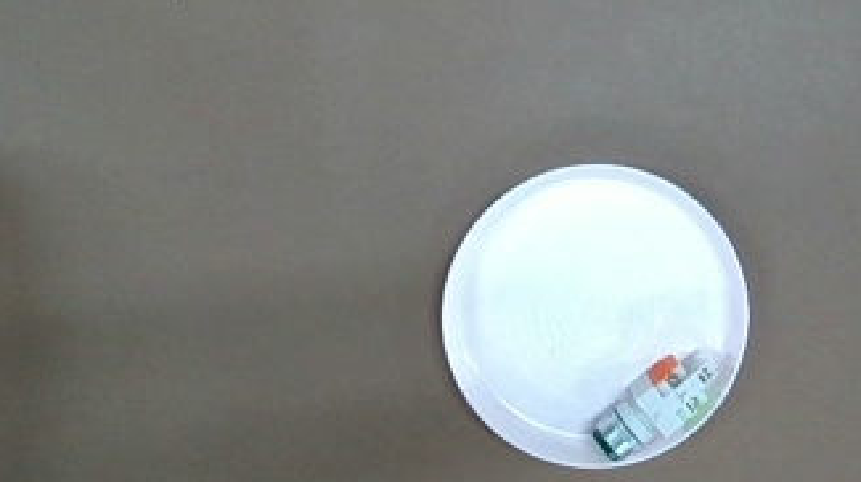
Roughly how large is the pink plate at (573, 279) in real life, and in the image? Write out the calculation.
Real span ≈ 18.5 cm
Edge pixels: (441, 317), (748, 317)
Span in pixels = 748 - 441 = 307 px
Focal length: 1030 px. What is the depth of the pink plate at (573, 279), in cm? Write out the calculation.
Distance from the camera = focal length · real span / span in pixels = 1030 · 18.5 / 307 = 62.1 cm
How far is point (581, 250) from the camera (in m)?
0.63
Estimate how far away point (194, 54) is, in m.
0.61
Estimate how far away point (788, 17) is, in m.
0.62
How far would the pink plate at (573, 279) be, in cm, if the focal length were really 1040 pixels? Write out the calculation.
Distance from the camera = focal length · real span / span in pixels = 1040 · 18.5 / 307 = 62.7 cm
